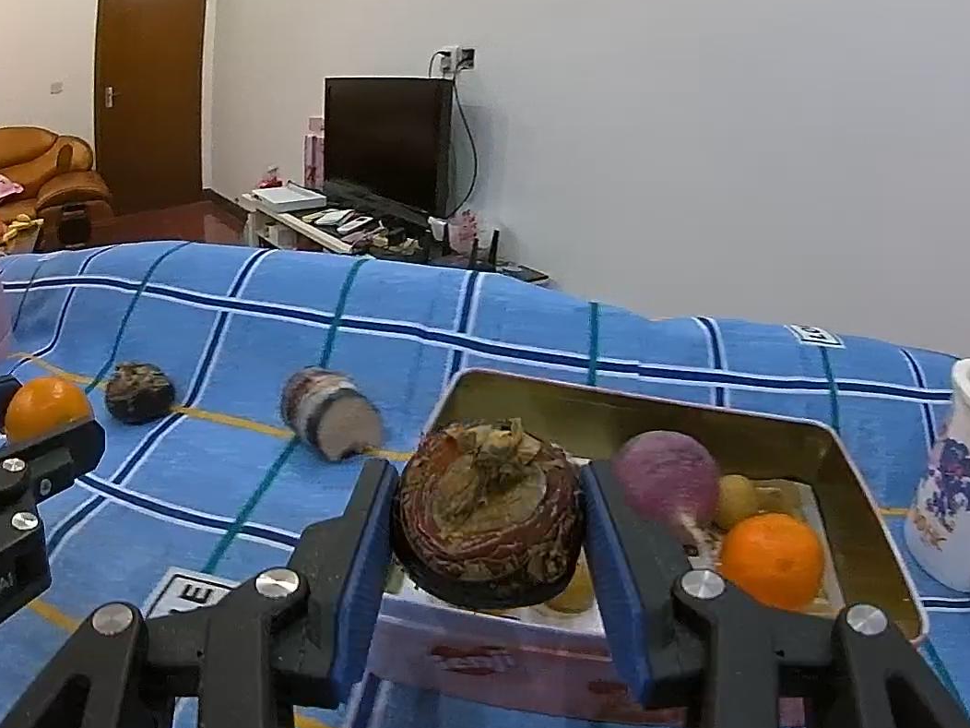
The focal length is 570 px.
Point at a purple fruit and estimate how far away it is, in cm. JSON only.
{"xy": [665, 477], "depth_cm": 21.9}
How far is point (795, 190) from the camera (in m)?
1.07
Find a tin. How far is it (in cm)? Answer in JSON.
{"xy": [864, 524], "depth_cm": 19.9}
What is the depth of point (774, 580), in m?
0.18
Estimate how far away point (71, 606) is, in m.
0.16
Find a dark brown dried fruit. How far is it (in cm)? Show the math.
Position in the image: (490, 514)
Opposite edges: (394, 516), (582, 516)
Span in pixels = 582 - 394 = 188 px
Actual span: about 3.7 cm
Distance from the camera = focal length * actual span / span in pixels = 570 * 3.7 / 188 = 11.2 cm
